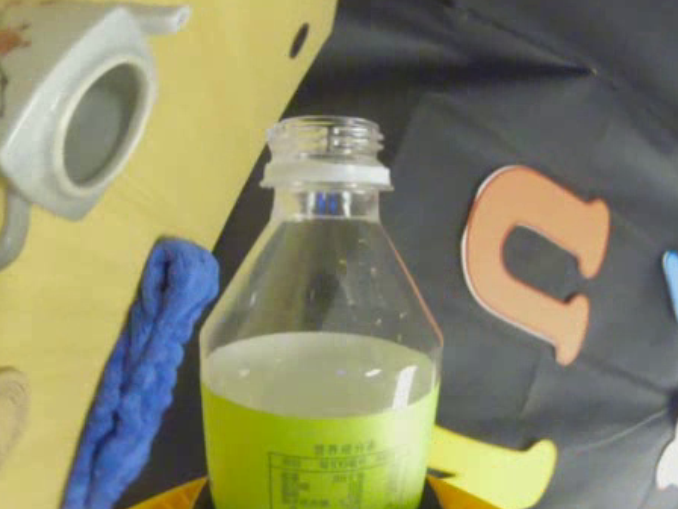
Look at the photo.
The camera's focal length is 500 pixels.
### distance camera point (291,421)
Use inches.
~3.8 inches.

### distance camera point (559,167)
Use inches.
~32.7 inches.

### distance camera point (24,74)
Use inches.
~4.0 inches.

